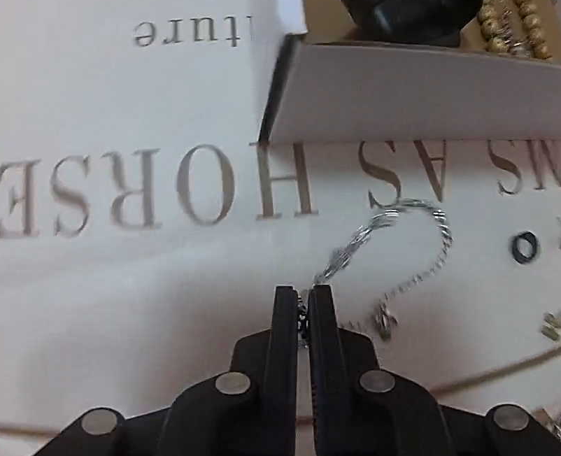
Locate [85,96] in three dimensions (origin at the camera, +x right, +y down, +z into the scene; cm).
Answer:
(-7.6, -4.9, 14.9)

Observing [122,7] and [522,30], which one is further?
[522,30]

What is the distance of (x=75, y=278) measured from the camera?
0.14 meters

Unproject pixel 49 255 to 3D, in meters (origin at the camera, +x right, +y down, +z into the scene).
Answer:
(-0.084, 0.012, 0.140)

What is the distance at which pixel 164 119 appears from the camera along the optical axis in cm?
15.2

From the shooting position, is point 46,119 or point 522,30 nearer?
point 46,119

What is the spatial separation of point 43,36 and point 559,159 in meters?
0.24

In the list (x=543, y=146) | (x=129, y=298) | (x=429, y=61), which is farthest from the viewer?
(x=543, y=146)

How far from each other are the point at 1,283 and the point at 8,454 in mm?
69

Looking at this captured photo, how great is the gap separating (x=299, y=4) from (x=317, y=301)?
76 mm

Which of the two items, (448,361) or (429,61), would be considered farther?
(448,361)

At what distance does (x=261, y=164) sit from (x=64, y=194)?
7.4cm

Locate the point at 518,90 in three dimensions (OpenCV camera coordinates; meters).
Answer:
(0.074, -0.042, 0.114)

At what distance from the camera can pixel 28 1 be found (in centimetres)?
15.0

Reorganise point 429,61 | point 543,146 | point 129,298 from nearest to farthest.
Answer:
point 429,61 → point 129,298 → point 543,146

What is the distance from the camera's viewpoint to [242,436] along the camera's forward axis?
6.8cm

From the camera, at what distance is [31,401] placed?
13.2 centimetres

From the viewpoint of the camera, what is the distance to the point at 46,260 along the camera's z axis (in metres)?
0.14

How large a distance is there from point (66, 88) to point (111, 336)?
0.315ft

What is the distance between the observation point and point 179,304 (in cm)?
14.4

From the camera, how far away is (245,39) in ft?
0.53

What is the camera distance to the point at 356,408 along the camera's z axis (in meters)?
0.07

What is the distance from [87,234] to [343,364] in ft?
0.34
